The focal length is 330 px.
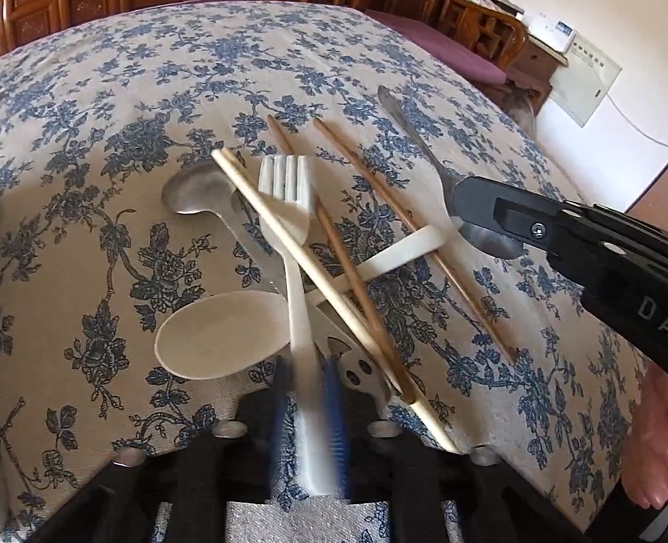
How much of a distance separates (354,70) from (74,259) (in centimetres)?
31.7

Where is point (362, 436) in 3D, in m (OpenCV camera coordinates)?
(0.008, 0.041, 0.076)

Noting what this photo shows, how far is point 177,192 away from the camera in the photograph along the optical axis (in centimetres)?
16.4

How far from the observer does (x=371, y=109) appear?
0.857ft

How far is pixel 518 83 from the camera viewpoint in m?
1.142

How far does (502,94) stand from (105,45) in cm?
121.6

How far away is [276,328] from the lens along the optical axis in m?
0.129

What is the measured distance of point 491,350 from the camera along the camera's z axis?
160mm

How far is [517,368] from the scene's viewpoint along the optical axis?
158mm

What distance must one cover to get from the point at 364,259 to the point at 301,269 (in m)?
0.037

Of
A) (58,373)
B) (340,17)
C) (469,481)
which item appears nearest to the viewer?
(469,481)

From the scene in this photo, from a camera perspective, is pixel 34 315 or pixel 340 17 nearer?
pixel 34 315

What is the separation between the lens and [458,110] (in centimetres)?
32.1

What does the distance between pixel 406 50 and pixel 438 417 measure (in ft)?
1.638

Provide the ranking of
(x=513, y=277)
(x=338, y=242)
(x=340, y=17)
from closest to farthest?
(x=338, y=242)
(x=513, y=277)
(x=340, y=17)

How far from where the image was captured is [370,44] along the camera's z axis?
0.390 metres

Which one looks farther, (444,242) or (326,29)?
(326,29)

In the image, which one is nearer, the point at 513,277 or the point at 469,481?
the point at 469,481

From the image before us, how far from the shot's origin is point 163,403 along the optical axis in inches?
4.26

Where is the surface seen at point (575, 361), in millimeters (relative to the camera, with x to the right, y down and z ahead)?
(165, 57, 173)

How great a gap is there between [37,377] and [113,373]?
4.1 cm

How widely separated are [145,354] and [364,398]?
8.9cm

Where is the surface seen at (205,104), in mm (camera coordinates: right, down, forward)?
(-96, -130, 217)
